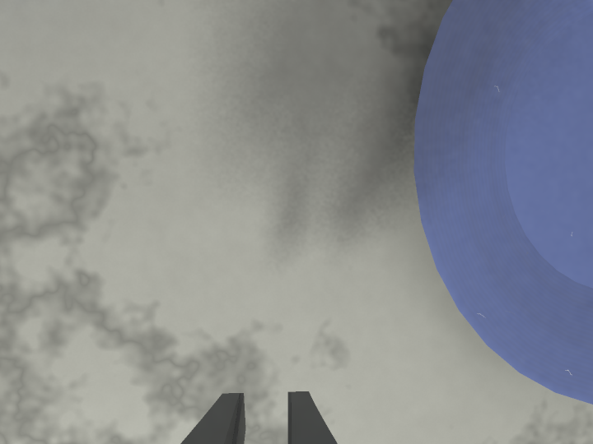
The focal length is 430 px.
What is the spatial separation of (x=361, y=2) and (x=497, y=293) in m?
0.141

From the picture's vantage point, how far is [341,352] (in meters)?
0.199

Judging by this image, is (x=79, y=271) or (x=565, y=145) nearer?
(x=79, y=271)

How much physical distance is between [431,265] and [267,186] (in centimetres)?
8.5

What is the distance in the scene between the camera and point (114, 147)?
0.178 metres

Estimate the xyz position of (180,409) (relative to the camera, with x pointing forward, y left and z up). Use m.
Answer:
(0.190, 0.051, -0.082)

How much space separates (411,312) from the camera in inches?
7.99

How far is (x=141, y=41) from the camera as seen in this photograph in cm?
17.6

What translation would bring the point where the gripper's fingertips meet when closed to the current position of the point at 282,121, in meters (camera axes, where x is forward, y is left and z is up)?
(0.043, -0.004, 0.106)

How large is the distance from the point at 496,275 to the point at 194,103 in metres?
0.151

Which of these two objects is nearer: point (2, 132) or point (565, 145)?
point (2, 132)

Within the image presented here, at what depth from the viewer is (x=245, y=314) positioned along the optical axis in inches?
7.53

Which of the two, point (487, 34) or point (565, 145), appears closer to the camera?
point (487, 34)

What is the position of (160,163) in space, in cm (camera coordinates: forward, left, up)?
(18.1, 5.7, 2.5)

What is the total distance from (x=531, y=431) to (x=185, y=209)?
0.201 metres

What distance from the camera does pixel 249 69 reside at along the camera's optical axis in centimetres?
18.3

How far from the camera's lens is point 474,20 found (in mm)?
179

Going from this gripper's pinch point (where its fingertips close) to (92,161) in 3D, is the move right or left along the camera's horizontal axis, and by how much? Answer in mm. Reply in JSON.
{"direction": "left", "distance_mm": 73}

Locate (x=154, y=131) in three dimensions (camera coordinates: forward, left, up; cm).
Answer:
(18.0, 5.9, 3.8)

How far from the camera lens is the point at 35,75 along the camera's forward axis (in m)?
0.171

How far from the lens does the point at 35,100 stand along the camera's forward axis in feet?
0.564

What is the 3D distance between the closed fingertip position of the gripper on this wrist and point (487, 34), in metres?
0.173

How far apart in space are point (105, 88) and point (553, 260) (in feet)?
0.707

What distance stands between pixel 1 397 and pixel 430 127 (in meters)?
0.209
